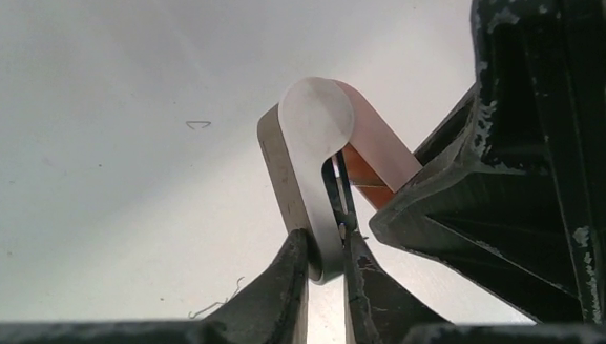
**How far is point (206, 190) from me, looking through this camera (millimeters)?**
243 millimeters

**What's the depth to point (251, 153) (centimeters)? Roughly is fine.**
25 centimeters

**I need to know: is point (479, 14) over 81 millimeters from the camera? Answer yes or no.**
no

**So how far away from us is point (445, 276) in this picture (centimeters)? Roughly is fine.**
28 centimeters

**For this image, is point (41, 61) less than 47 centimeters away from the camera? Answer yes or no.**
yes

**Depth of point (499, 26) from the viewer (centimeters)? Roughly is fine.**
6 centimeters

